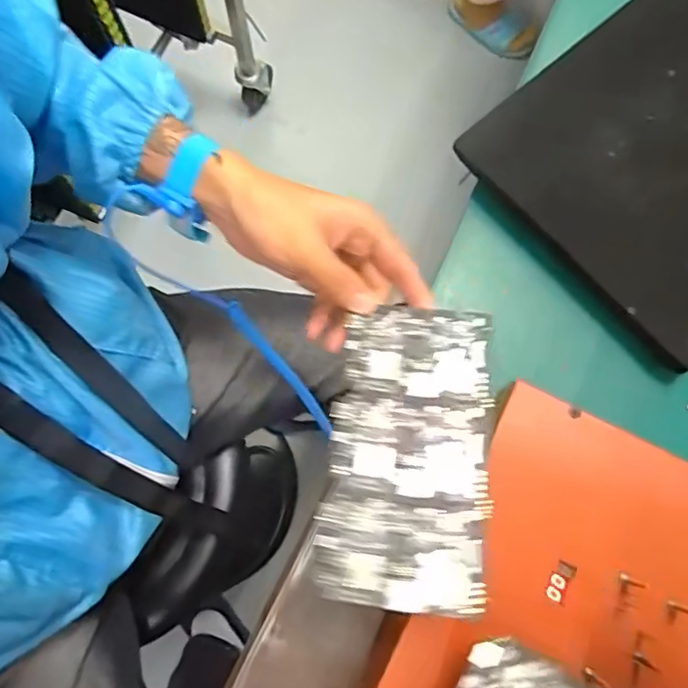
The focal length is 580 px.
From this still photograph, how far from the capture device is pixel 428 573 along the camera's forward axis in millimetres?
292

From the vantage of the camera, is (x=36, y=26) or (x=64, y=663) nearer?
(x=36, y=26)

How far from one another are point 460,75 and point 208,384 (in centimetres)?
130.8

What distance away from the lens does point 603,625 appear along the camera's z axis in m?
0.33

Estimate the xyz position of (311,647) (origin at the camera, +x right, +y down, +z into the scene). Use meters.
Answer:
(-0.022, 0.204, 0.388)

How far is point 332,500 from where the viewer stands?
308mm

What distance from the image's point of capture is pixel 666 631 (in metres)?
0.33

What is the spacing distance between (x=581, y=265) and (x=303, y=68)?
5.511 feet

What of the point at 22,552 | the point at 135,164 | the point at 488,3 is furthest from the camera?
the point at 488,3

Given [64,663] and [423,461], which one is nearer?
[423,461]

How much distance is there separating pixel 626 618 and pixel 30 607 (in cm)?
39.4

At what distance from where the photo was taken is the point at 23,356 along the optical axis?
16.48 inches

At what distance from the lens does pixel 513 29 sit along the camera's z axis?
53.10 inches

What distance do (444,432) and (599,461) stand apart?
108 mm

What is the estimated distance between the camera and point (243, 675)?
0.38 m

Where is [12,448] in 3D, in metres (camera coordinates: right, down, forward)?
(-0.227, 0.072, 0.396)

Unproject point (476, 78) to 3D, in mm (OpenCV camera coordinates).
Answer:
(347, -695, 1510)

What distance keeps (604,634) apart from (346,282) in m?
0.25

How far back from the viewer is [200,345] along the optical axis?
1.789 ft

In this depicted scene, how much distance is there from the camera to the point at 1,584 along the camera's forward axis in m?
0.39

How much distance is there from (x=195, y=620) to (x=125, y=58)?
92.9 cm

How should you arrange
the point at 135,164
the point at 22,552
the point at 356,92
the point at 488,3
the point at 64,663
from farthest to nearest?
1. the point at 356,92
2. the point at 488,3
3. the point at 64,663
4. the point at 22,552
5. the point at 135,164

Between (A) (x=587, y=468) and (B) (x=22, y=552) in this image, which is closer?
(A) (x=587, y=468)
